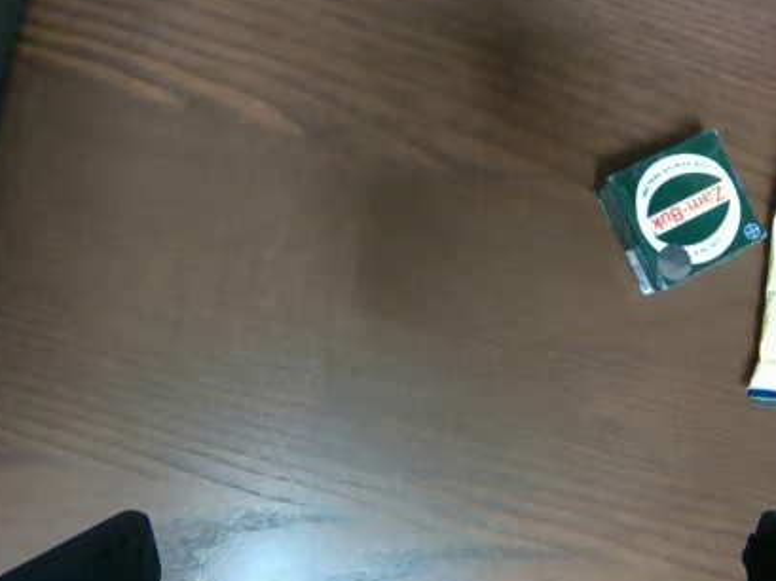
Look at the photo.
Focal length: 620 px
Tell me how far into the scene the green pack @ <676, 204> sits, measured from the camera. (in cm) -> 30.4 cm.
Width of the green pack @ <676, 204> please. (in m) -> 0.065 m.
